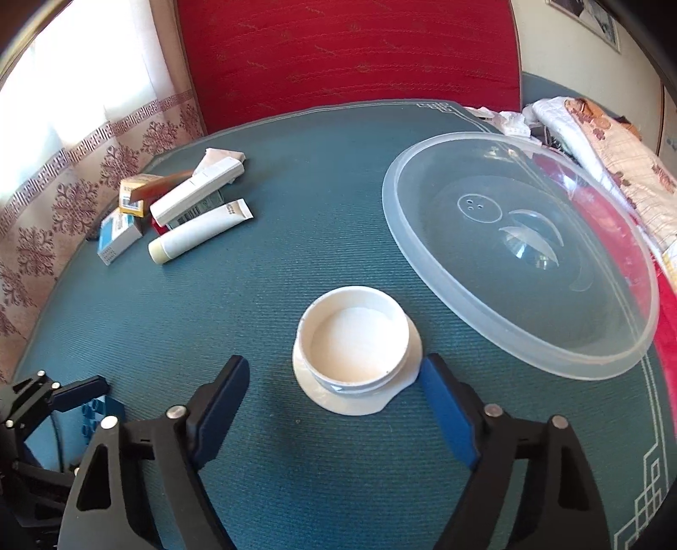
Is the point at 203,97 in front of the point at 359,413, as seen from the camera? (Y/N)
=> N.
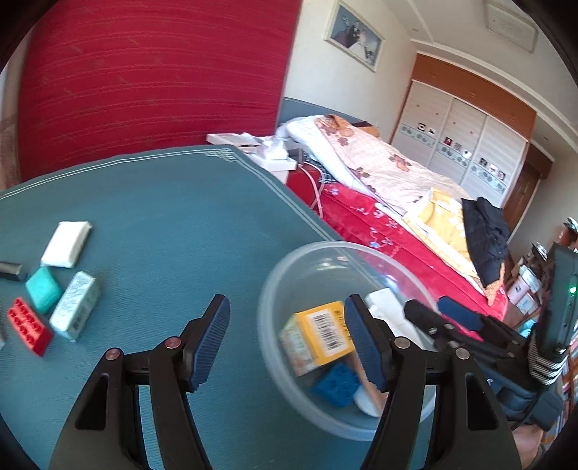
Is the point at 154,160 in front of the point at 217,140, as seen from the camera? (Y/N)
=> Y.
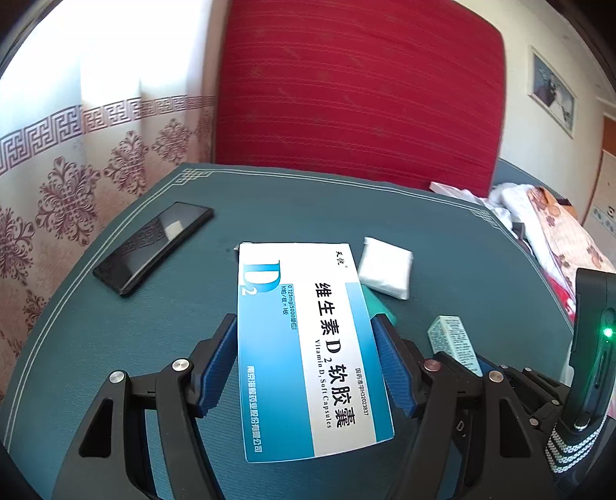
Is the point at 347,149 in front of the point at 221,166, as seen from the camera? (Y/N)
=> N.
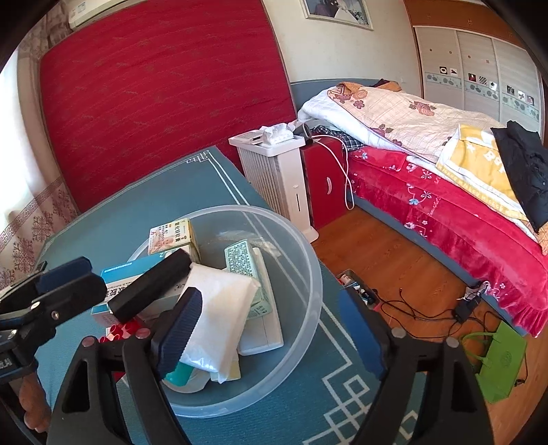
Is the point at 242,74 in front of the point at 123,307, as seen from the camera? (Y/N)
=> N.
